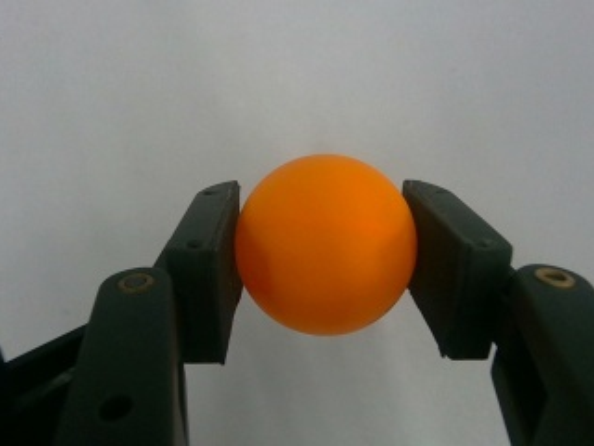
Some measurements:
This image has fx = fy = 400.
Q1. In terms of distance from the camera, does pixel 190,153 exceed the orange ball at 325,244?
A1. Yes

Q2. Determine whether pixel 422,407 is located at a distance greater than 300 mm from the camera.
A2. No

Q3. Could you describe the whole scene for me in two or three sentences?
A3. A smooth, bright orange ball is held between the two dark jaws of a gripper. Behind it is a plain, pale grey-white surface with nothing else on it.

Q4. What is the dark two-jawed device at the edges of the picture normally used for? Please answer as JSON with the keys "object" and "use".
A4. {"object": "gripper", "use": "grasping, holding and moving objects"}

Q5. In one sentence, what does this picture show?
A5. The picture shows a dark gripper holding an orange ball between its two jaws against a plain, pale background.

